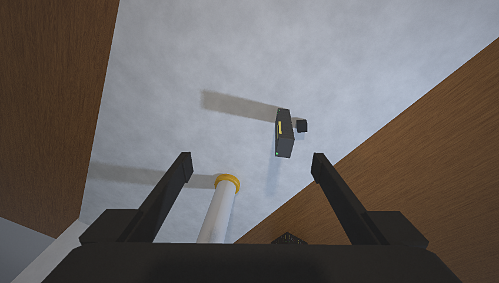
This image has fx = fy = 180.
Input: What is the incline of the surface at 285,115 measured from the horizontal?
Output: 90 degrees
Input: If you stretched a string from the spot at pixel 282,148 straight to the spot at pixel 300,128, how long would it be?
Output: 14.4 centimetres
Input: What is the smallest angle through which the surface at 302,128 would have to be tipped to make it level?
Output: 0 degrees
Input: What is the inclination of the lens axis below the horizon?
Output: 58 degrees
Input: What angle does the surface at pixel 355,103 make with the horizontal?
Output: 0 degrees
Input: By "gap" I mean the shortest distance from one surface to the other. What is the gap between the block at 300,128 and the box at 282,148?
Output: 2.4 centimetres
